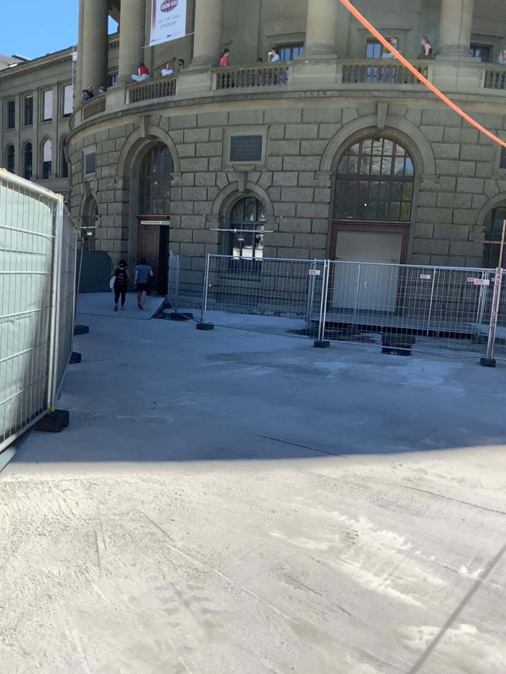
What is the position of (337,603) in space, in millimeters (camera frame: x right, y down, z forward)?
(381, 1227, 2561)

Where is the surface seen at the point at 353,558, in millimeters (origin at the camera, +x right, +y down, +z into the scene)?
(526, 1187, 2975)

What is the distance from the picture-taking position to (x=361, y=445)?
492 centimetres

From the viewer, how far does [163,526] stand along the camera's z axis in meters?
3.15

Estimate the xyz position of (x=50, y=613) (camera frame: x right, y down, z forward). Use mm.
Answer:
(-839, 1147, 2303)

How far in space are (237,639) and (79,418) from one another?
298 centimetres

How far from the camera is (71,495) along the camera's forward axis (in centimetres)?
347

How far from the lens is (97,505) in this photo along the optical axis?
336cm

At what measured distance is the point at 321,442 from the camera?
16.1 feet

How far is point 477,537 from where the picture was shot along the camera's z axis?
11.0 ft

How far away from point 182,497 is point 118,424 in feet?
4.73

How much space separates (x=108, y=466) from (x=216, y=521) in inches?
45.2

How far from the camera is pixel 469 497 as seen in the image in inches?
155

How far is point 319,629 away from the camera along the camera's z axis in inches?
93.1

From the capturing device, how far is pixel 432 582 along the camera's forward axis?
280 cm

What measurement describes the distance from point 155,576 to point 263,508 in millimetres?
1023
